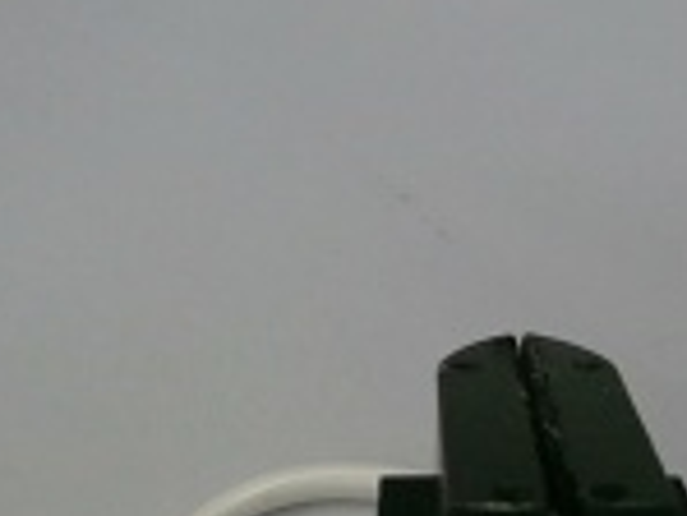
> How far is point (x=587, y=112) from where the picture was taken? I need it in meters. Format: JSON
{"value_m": 0.258}
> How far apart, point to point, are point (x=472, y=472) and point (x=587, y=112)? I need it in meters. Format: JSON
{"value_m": 0.193}
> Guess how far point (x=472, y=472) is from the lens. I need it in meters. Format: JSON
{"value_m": 0.081}
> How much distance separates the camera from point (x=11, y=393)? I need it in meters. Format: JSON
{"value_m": 0.220}
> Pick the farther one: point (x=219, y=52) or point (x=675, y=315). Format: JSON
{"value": "point (x=219, y=52)"}
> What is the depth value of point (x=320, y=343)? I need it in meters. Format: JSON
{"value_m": 0.217}
